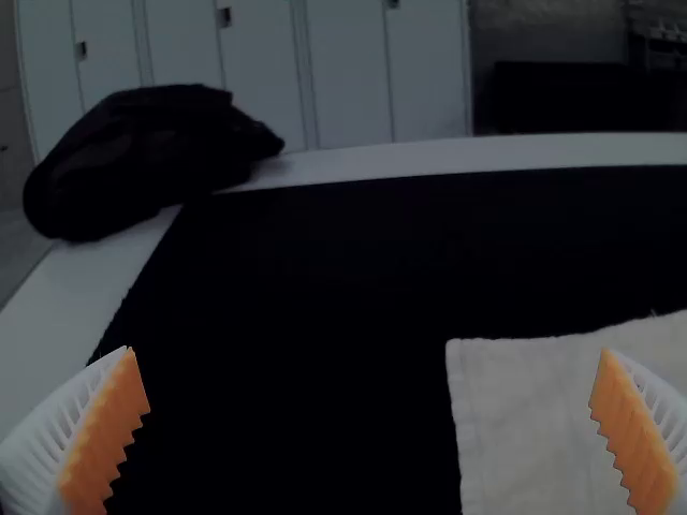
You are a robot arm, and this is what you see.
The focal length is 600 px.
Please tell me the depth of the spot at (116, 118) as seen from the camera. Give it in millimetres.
838
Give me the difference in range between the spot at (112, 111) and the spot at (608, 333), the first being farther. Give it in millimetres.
421
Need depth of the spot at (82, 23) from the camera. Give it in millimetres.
3088
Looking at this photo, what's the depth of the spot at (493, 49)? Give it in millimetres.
3797
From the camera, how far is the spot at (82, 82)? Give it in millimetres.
3280
